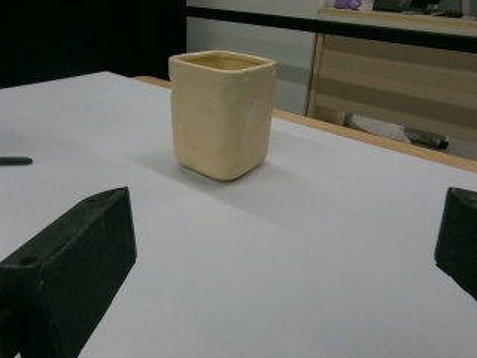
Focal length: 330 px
depth at the cup (inches) ... 10.9
gripper opening for the cup (inches) ... 3.8
